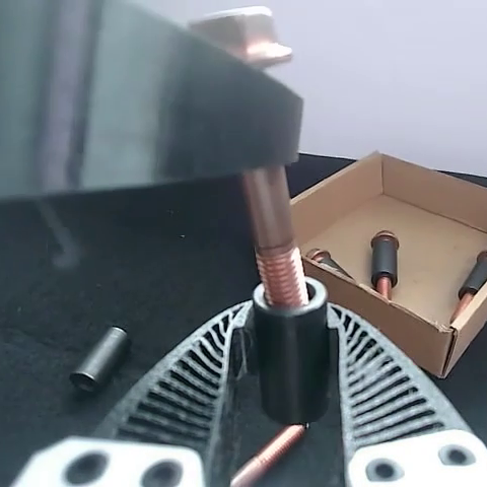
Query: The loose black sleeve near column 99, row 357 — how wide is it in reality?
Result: 2.0 centimetres.
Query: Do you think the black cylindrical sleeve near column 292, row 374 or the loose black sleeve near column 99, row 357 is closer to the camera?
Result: The black cylindrical sleeve.
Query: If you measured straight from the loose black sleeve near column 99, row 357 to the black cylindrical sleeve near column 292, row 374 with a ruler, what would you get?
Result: 21.8 centimetres.
